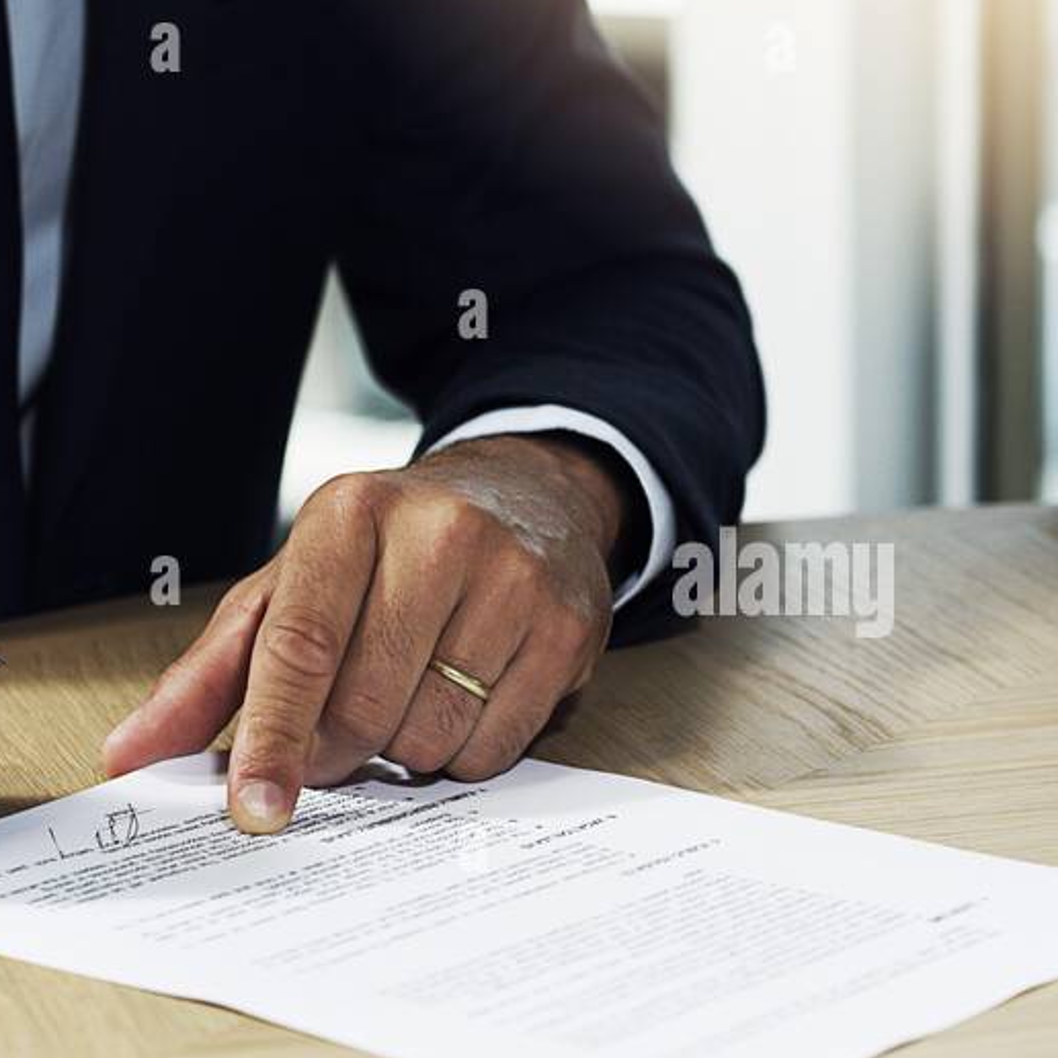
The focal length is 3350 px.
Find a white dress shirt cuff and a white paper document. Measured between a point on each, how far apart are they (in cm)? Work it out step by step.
White dress shirt cuff: pixel (612, 443), depth ≈ 99.7 cm
White paper document: pixel (519, 927), depth ≈ 74.6 cm
Gap across the image ≈ 12.5 cm
Depth gap = 99.7 - 74.6 = 25.1 cm
Total distance = √(gap across the image² + depth gap²) = √(12.5² + 25.1²) = 28.0 cm
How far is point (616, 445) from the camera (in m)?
0.997
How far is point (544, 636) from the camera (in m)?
0.876
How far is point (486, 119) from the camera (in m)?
1.191
